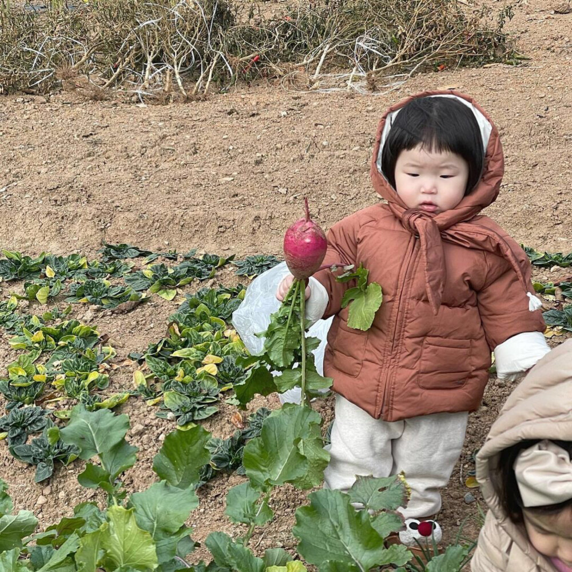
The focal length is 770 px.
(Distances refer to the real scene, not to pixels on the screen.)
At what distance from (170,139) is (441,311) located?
358 cm

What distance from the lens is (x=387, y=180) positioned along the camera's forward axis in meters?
2.09

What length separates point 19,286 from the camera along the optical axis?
3854 millimetres

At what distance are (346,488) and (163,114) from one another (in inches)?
159

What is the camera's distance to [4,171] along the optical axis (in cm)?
490

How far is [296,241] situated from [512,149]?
11.4 feet

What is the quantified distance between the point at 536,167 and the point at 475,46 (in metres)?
2.14

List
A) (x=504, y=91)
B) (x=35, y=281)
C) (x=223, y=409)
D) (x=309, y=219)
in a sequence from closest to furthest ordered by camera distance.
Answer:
(x=309, y=219) < (x=223, y=409) < (x=35, y=281) < (x=504, y=91)

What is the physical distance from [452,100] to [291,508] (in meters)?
1.37

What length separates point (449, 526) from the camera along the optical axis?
93.4 inches

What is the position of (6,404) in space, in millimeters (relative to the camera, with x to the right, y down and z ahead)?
(-1096, 462, 3008)

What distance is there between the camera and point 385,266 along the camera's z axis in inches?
80.8

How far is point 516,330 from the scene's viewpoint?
200 cm

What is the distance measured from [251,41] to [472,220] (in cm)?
514

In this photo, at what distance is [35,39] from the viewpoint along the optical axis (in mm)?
6793

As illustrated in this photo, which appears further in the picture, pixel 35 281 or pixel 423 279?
pixel 35 281

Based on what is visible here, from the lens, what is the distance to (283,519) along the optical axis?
246 cm

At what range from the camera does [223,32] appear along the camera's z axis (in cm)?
661

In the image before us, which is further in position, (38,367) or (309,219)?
(38,367)

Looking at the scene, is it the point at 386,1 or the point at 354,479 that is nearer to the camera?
the point at 354,479

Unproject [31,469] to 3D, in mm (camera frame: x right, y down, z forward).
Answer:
(-901, 649, 2723)

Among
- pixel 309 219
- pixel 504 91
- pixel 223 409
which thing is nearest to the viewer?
pixel 309 219

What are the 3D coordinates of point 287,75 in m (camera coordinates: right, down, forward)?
(0.01, -1.71, 6.26)
